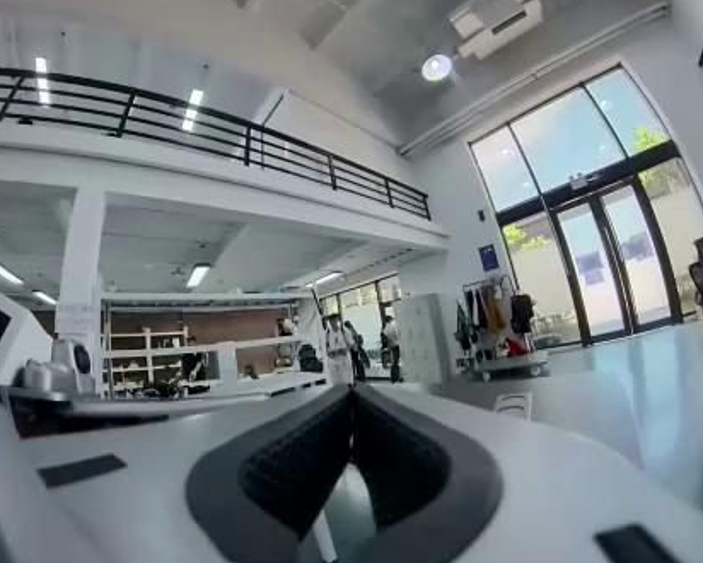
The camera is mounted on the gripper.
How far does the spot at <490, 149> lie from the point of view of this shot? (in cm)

446

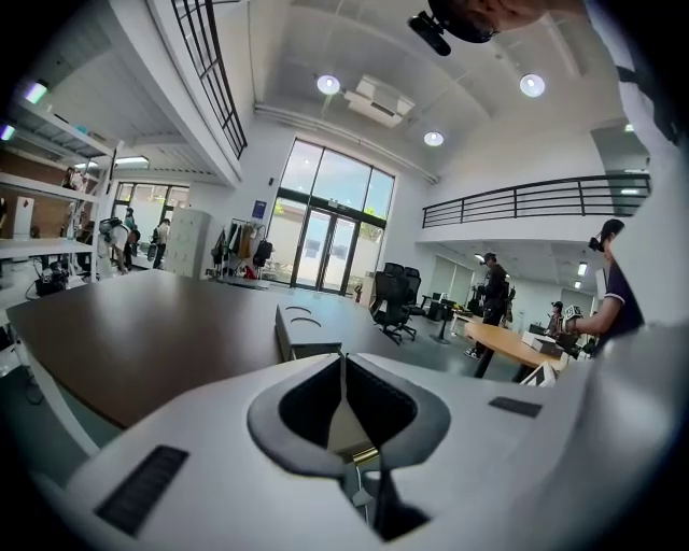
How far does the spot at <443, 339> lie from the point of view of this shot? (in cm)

283

